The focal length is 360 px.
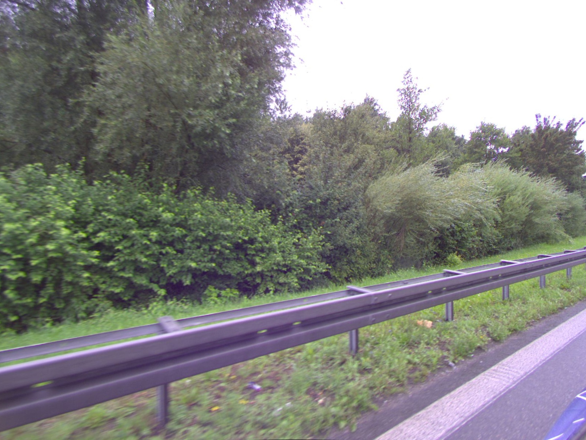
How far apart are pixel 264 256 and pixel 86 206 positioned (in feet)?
13.0

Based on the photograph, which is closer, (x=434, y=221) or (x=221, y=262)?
(x=221, y=262)

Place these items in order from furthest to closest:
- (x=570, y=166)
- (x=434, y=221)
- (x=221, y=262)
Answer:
(x=570, y=166)
(x=434, y=221)
(x=221, y=262)

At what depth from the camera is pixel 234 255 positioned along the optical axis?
8.73m

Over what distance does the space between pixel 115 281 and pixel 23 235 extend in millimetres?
1765

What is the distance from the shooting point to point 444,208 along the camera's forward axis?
12.1 metres

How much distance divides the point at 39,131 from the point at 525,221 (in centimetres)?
2114

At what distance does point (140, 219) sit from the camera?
7449 mm

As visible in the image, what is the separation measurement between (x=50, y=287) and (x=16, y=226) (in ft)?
3.69

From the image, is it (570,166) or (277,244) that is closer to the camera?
(277,244)

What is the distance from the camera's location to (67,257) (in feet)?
20.1

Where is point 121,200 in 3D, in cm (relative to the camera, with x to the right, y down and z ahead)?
(-342, -38, 730)

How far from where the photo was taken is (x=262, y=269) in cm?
845

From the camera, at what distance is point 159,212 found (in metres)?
7.33

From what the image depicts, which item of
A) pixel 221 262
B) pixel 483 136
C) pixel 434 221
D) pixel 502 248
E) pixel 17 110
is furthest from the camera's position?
pixel 483 136

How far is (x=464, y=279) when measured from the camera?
8.91 m

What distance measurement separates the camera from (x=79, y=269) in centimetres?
626

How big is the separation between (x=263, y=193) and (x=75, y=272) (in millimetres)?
4882

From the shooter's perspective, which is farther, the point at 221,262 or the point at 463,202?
the point at 463,202

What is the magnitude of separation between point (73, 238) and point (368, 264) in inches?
319

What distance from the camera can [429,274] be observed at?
9958mm

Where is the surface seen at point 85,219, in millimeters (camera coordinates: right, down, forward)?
(-3945, -8, 6945)

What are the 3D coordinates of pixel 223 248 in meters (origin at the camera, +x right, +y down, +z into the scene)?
(-1.49, 0.58, 7.87)
